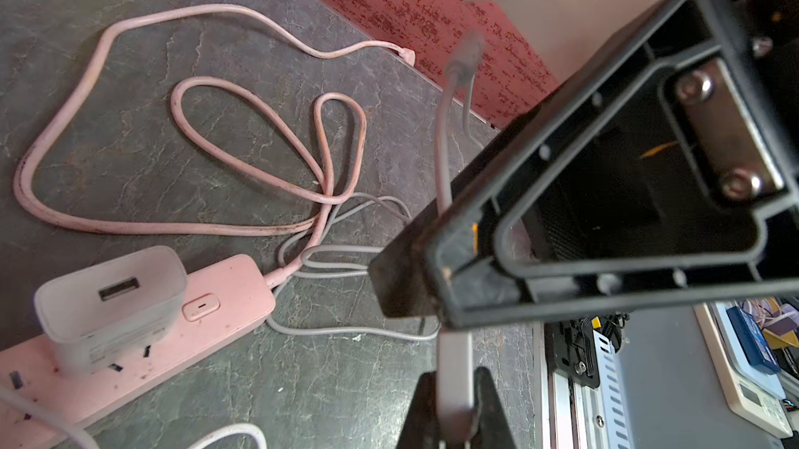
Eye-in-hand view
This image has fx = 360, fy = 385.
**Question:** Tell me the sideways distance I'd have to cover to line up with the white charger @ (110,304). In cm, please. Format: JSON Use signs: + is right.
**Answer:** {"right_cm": -14.1}

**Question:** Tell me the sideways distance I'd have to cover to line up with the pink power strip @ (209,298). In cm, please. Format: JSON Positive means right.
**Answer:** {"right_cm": -14.7}

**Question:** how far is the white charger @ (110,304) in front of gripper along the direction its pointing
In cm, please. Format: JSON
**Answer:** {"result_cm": 4.9}

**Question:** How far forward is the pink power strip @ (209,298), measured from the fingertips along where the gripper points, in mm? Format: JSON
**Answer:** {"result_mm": 103}

